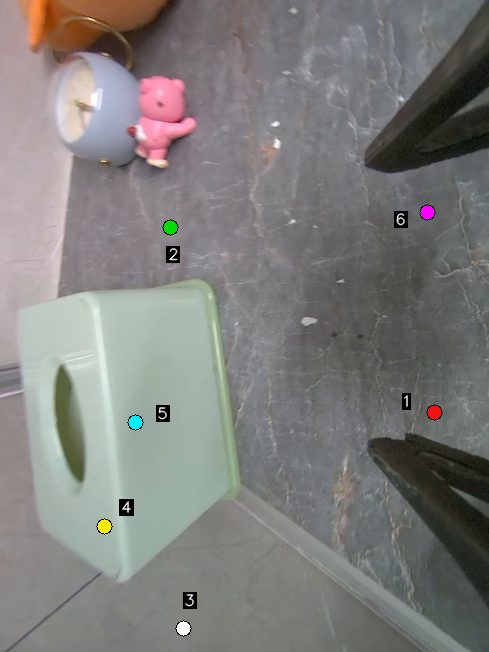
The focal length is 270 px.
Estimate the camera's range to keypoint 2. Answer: 24.9 cm
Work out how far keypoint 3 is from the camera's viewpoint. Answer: 20.7 cm
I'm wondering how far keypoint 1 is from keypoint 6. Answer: 11.2 cm
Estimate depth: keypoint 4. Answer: 17.5 cm
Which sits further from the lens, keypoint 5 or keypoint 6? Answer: Keypoint 5
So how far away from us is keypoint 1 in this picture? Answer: 16.3 cm
